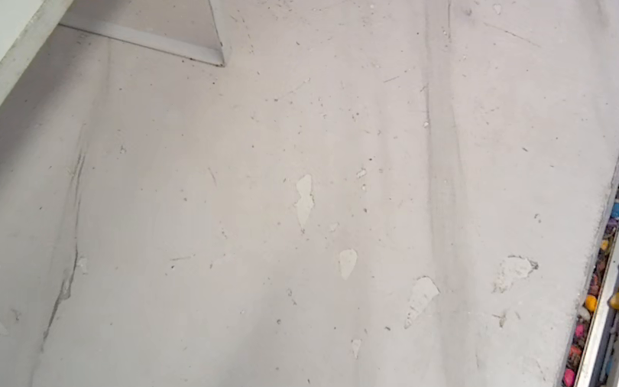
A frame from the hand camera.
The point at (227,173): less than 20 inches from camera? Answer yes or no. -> yes
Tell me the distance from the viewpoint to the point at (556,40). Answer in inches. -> about 15.1 inches
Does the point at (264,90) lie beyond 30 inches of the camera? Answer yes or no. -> no
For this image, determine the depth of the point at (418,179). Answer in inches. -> about 13.4 inches
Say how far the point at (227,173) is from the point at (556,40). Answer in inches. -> about 10.4 inches
